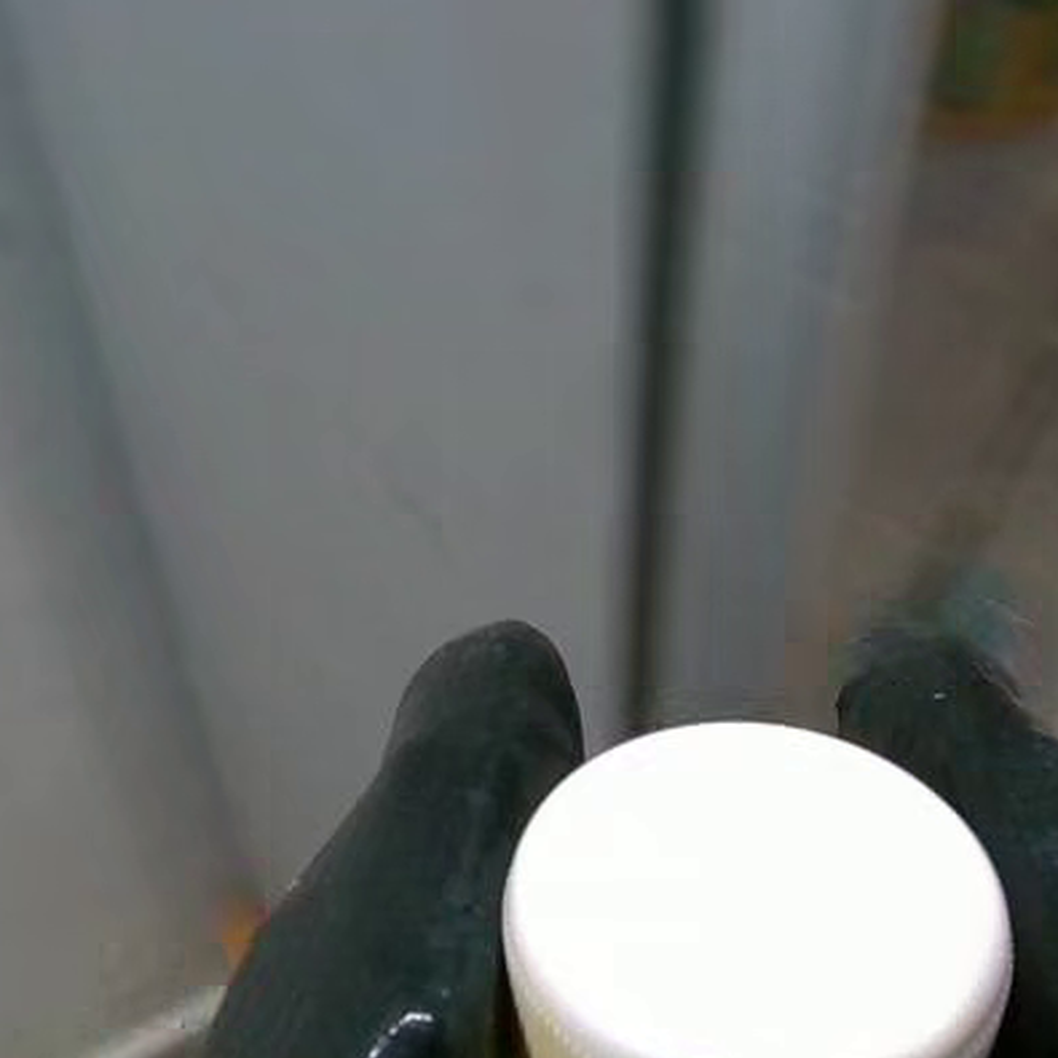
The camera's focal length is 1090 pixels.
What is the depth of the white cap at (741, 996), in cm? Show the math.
True size ≈ 2.7 cm
Edge pixels: (512, 996), (1008, 996)
Size in the image = 1008 - 512 = 496 px
Depth = focal length · true size / size in the image = 1090 · 2.7 / 496 = 5.9 cm
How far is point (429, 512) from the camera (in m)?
0.313
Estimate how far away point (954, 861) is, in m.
0.063
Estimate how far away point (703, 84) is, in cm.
17.0
